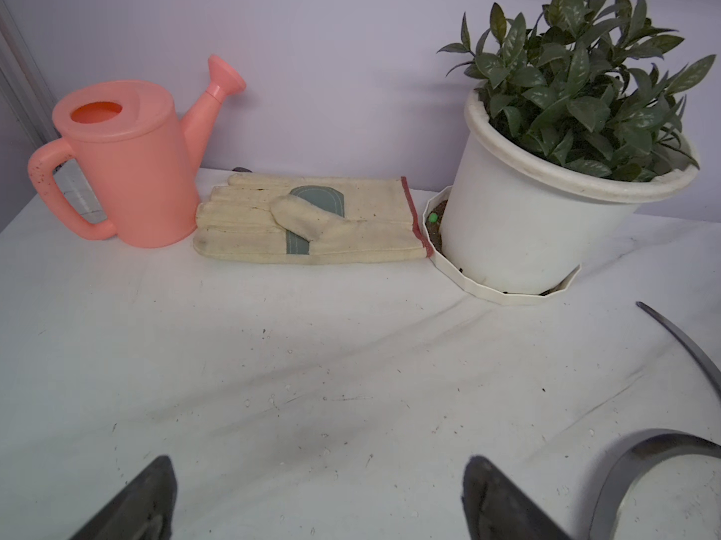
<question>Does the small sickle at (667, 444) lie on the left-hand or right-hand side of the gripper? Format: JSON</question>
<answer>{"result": "right"}</answer>
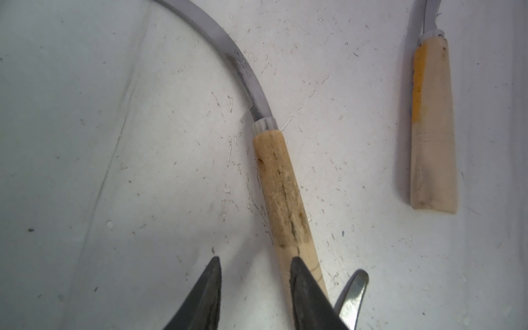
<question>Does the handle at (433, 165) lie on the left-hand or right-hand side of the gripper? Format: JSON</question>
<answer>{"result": "right"}</answer>
